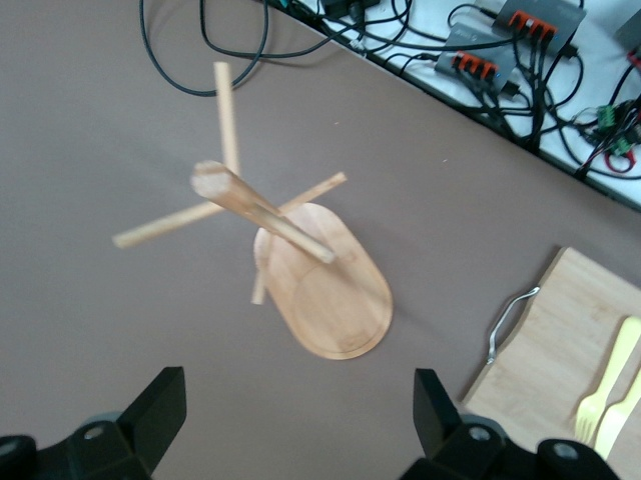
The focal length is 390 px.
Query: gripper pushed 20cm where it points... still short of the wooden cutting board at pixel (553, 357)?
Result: Yes.
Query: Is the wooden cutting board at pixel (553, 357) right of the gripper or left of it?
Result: right
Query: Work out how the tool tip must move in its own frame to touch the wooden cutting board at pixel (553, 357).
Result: Right: 29.0cm, down: 10.3cm, forward: 29.9cm.
